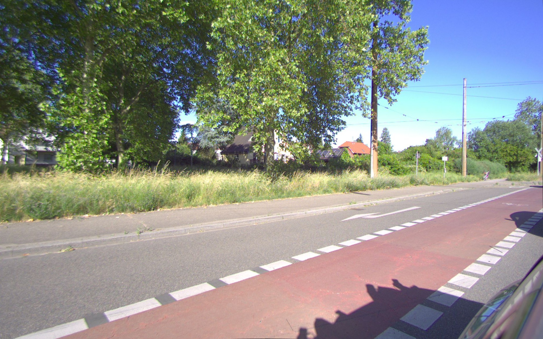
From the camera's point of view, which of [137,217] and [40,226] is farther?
[137,217]

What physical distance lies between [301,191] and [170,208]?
588 cm

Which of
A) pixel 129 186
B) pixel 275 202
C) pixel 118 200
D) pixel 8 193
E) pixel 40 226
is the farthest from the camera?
pixel 275 202

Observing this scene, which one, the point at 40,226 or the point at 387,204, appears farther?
the point at 387,204

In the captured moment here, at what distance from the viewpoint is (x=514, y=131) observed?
167ft

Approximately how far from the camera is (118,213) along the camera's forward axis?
7.70 meters

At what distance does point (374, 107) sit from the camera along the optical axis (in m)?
19.4

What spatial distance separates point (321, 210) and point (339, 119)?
9561 mm

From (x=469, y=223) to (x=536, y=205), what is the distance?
645 centimetres

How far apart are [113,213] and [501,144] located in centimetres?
6131

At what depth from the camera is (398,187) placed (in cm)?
1735

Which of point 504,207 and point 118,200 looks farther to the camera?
point 504,207

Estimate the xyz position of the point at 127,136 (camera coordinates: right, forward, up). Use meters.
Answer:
(-8.93, 17.87, 1.86)

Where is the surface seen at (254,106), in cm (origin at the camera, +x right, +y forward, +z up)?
(-50, 1100, 227)

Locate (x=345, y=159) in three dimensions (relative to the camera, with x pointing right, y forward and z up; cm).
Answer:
(1060, 3839, 87)

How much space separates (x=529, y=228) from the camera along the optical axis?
6941 mm

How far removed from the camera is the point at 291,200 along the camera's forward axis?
10813 millimetres

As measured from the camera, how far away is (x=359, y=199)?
12027 millimetres

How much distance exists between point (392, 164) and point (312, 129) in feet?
45.9

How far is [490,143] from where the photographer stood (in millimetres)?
50348

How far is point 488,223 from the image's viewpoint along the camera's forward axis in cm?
747

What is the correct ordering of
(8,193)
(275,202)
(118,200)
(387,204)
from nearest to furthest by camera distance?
(8,193), (118,200), (275,202), (387,204)

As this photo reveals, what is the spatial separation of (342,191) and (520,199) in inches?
331
